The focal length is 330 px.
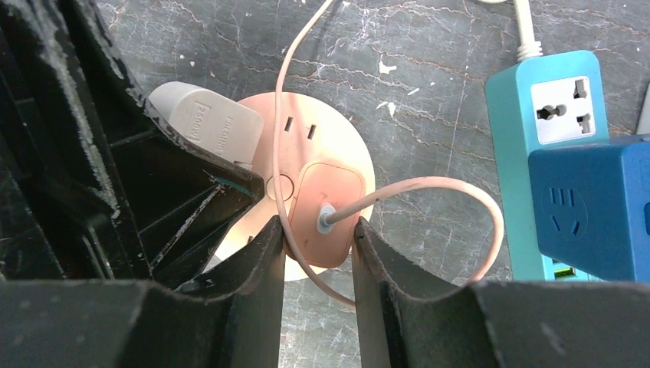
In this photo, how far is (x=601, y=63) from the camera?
0.213 meters

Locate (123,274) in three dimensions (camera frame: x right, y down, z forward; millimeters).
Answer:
(-55, 25, 91)

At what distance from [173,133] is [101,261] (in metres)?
0.039

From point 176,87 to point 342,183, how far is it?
7.4 centimetres

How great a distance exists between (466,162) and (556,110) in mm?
56

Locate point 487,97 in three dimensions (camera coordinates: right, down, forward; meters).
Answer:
(0.104, -0.055, 0.208)

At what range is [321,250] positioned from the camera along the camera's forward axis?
0.434 ft

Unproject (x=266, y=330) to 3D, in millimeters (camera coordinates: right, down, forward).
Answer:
(-17, 42, 96)

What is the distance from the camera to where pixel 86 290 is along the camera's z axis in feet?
0.112

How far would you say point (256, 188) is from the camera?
160 mm

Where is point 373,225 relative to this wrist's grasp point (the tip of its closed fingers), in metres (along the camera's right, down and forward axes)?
(0.033, 0.009, 0.060)

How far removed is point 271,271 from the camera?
10.2cm

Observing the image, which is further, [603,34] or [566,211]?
[603,34]

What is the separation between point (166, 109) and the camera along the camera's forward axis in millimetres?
122

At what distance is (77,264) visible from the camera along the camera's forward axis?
90 millimetres

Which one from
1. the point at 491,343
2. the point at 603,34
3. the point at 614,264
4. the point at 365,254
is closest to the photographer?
the point at 491,343

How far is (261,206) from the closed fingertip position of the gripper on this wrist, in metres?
0.040

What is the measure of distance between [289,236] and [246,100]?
0.081m

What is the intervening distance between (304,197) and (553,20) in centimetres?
20.6

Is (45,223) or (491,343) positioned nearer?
(491,343)

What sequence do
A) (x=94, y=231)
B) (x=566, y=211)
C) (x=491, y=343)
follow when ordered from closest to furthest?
(x=491, y=343) → (x=94, y=231) → (x=566, y=211)

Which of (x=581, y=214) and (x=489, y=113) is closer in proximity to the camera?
(x=581, y=214)

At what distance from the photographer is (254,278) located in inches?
3.20

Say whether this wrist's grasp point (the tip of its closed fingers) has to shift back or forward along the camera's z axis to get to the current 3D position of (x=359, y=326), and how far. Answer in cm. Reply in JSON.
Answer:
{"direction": "back", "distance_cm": 2.8}

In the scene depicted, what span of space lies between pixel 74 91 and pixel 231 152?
8.2 centimetres

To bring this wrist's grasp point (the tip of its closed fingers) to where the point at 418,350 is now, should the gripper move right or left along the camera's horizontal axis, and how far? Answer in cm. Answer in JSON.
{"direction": "right", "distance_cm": 1.8}

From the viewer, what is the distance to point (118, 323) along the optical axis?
0.109ft
